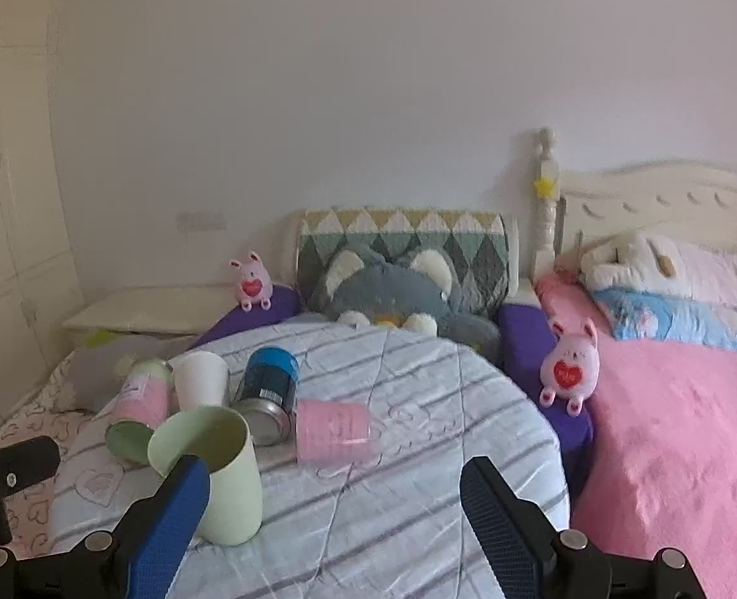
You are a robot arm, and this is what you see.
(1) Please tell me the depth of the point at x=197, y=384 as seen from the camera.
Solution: Estimated at 386 millimetres.
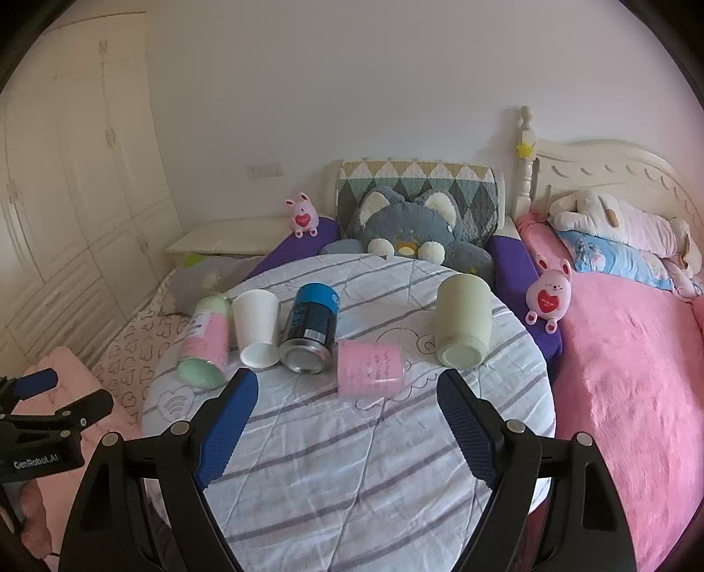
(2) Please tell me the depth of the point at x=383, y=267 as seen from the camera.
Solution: Estimated at 493 millimetres.
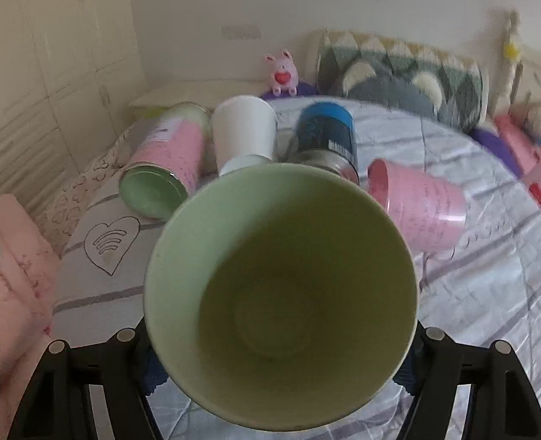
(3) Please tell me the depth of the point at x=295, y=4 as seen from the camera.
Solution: Estimated at 917 millimetres.
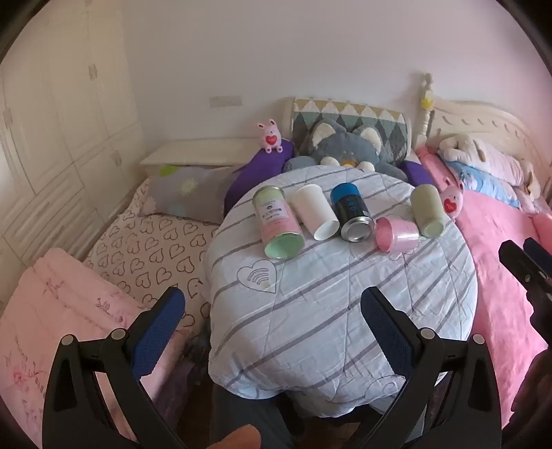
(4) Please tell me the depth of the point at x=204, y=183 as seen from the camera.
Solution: Estimated at 1062 millimetres.
